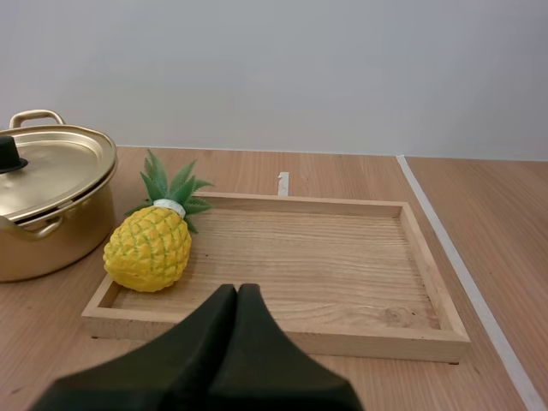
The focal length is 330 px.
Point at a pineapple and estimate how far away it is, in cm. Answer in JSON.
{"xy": [147, 250], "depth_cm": 22.8}
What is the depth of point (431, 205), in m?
0.377
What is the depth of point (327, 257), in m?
0.298
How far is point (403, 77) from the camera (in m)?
0.413
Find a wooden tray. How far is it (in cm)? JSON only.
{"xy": [345, 271], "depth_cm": 28.3}
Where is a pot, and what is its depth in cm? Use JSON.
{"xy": [57, 167], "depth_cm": 29.1}
